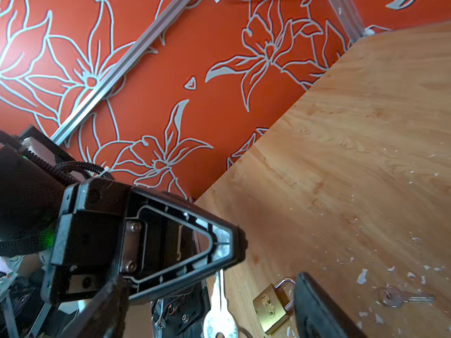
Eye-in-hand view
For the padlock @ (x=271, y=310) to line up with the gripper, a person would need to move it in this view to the left.
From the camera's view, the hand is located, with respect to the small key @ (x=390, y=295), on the left.
